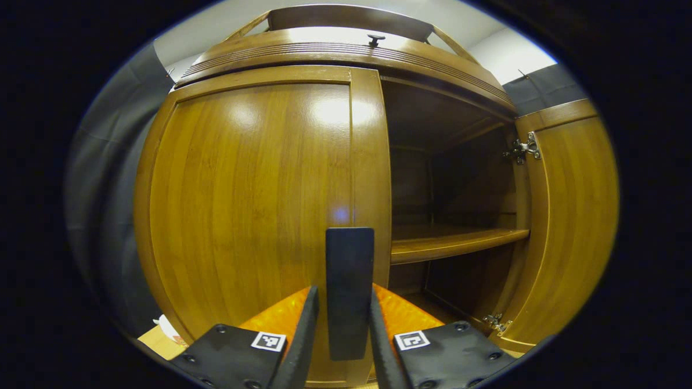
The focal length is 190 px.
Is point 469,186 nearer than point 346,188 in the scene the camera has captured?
No

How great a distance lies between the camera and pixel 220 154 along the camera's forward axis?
0.135m

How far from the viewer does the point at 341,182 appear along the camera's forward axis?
15.0 cm

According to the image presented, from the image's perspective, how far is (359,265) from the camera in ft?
0.368

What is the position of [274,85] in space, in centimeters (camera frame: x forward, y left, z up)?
(14.6, 6.9, 12.5)

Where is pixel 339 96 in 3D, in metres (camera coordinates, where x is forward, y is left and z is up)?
(0.156, 0.006, 0.107)

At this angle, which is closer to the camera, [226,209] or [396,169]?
[226,209]

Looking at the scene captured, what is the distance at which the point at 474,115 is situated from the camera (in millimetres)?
234

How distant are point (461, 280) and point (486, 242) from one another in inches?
10.56

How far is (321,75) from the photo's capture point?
154 millimetres

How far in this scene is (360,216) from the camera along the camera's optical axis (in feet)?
0.479

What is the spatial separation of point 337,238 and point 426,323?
0.265 ft

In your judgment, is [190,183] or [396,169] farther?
[396,169]

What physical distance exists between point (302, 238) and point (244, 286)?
3.00 inches

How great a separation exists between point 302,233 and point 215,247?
0.275ft

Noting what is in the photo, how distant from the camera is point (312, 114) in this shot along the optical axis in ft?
0.494

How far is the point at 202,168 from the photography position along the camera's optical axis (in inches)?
5.18

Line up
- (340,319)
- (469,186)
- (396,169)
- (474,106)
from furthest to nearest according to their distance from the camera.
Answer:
(396,169) > (469,186) > (474,106) > (340,319)

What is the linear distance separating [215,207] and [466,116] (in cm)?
38.1

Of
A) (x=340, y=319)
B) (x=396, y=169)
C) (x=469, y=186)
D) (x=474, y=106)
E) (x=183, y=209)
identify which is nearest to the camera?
(x=340, y=319)

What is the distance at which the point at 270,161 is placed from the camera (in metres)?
0.143

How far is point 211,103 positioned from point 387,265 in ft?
0.819

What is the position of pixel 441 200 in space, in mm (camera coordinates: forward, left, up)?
(482, -273, -15)
